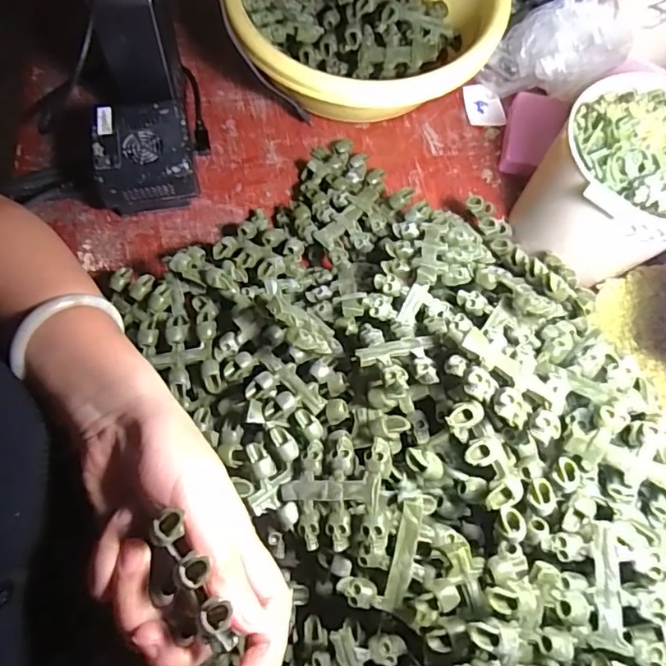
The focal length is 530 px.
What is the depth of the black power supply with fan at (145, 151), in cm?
43.2
